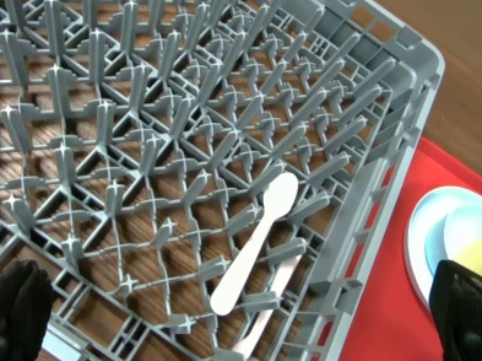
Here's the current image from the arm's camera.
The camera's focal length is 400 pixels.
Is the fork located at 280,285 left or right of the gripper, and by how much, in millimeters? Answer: Probably 37 mm to the right.
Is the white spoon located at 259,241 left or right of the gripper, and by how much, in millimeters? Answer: Probably 18 mm to the right.
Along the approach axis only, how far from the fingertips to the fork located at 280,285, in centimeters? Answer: Still 20.3 cm.
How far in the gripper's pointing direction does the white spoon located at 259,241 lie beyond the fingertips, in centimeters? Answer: I'd say 22.8 cm.
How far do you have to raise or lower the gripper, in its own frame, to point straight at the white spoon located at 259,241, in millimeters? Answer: It's 181 mm down in the gripper's frame.
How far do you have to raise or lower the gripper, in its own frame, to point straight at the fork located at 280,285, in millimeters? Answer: The gripper should go 212 mm down.
